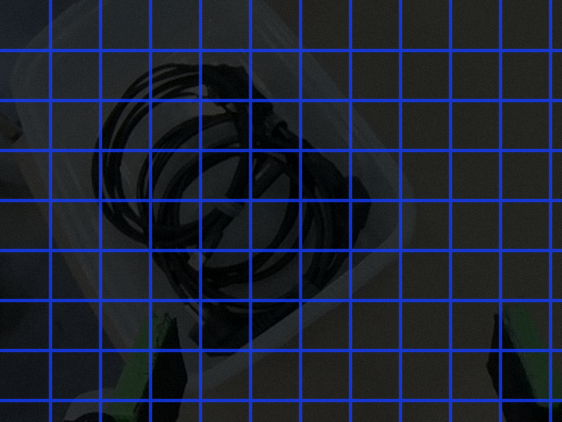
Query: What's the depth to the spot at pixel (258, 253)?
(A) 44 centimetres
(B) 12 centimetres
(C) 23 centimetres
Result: A
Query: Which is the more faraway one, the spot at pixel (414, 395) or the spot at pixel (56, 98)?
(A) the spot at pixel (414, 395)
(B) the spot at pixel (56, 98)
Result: B
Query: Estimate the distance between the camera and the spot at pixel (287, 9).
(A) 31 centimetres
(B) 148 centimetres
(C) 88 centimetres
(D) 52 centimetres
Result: D
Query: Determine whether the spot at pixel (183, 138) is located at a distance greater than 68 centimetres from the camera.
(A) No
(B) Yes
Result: A
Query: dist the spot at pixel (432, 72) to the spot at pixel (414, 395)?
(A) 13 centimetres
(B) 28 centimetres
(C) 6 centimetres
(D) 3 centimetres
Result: B
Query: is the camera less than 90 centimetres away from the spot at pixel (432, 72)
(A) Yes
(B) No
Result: A
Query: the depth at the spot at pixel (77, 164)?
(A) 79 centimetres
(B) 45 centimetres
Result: B
